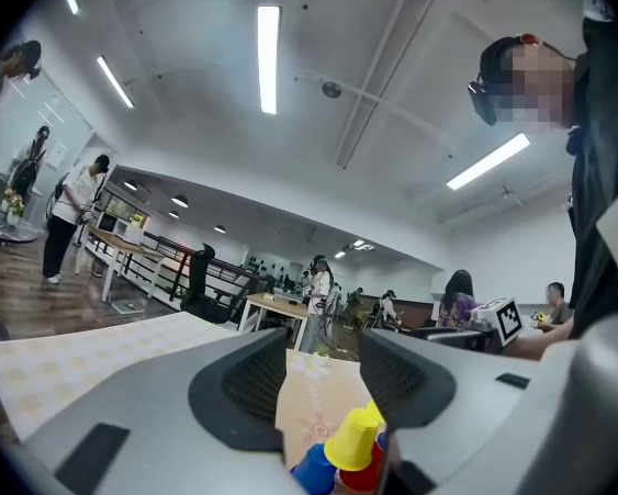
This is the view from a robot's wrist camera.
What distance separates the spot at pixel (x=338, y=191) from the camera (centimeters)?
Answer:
In camera coordinates, the spot at pixel (x=338, y=191) has a depth of 294.3 cm.
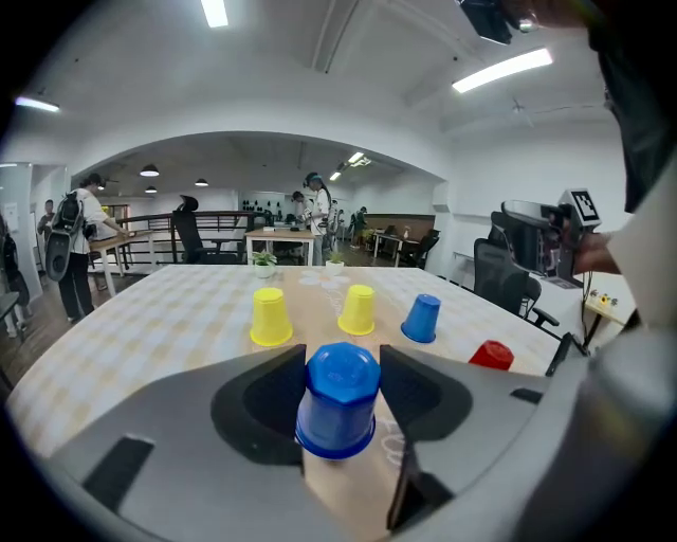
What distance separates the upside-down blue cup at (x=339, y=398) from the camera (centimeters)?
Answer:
In camera coordinates, the upside-down blue cup at (x=339, y=398) has a depth of 7.1 cm.
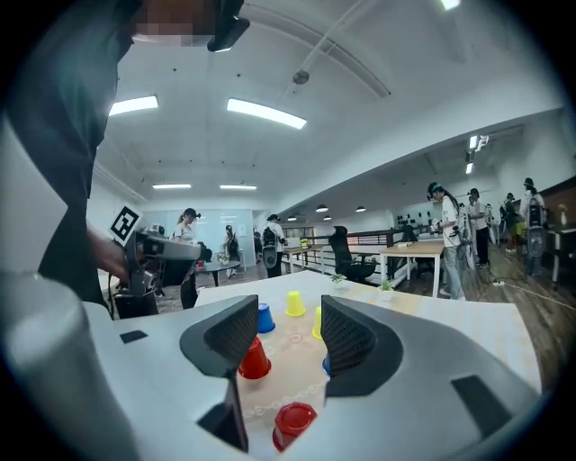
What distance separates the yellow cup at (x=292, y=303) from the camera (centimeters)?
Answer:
In camera coordinates, the yellow cup at (x=292, y=303) has a depth of 46.1 cm.
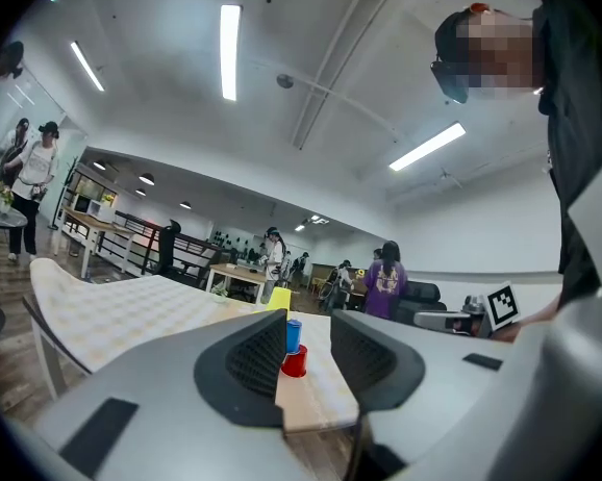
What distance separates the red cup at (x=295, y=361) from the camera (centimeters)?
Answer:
In camera coordinates, the red cup at (x=295, y=361) has a depth of 36.4 cm.
